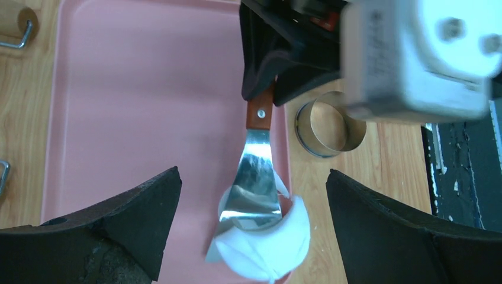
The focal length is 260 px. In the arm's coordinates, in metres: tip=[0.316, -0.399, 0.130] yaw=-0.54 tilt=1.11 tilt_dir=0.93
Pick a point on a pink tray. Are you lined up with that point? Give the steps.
Pink tray: at (148, 105)
Going straight down, the gripper lands at: (234, 182)
Offset right in the image ≈ -0.085 m
Offset up in the image ≈ 0.076 m
Image right, in the arm's axes = (cos(yaw), sin(yaw)) = (cos(-0.54), sin(-0.54)) = (0.858, -0.514)
Image up, in the arm's axes = (-sin(yaw), cos(yaw)) = (0.514, 0.858)
Move = offset right × image right + offset up × image up = -0.085 × (0.858, -0.514) + 0.076 × (0.514, 0.858) = (-0.034, 0.109) m
New position = tip + move = (0.316, -0.399) + (-0.034, 0.109) = (0.282, -0.290) m
Distance to move = √((-0.034)² + 0.109²) = 0.114 m
Lined up (within 0.02 m)? 0.114 ≥ 0.02, so no
